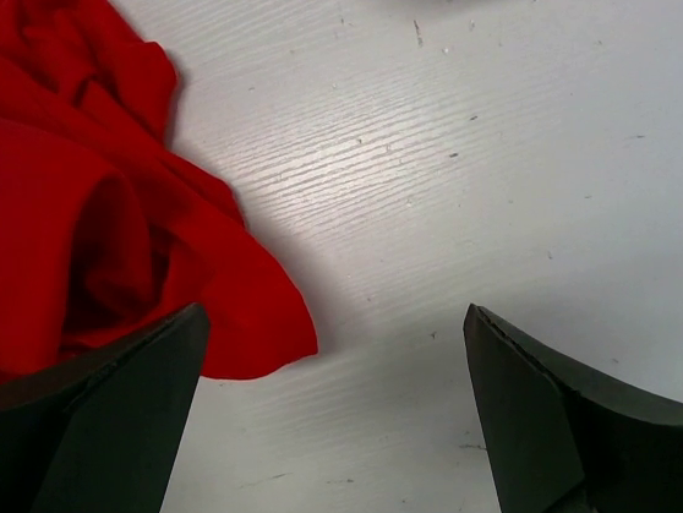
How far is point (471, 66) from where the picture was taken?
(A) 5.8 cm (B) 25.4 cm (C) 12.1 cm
B
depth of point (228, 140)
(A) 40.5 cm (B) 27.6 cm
B
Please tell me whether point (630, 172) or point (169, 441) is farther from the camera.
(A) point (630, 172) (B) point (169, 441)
A
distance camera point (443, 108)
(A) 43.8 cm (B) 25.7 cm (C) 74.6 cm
B
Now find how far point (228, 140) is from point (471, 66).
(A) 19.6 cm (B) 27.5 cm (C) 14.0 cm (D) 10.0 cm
C
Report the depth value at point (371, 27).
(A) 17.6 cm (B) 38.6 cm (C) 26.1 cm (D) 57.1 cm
C
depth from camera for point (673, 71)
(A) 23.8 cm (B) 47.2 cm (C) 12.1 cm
A
